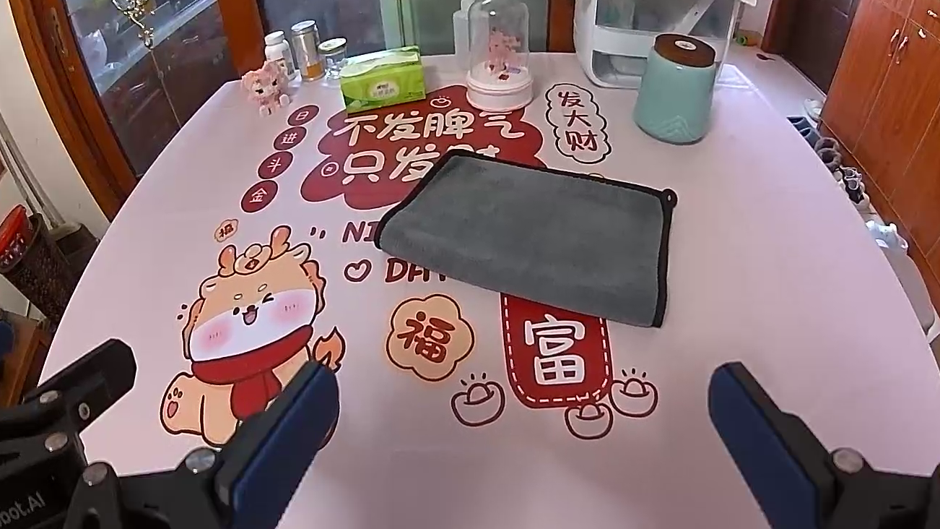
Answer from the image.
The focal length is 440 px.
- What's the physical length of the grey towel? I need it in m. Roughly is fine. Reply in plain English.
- 0.31 metres.
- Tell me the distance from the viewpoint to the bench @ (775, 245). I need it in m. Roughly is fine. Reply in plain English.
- About 0.48 metres from the camera.
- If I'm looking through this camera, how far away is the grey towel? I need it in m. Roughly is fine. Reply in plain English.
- Around 0.47 metres.
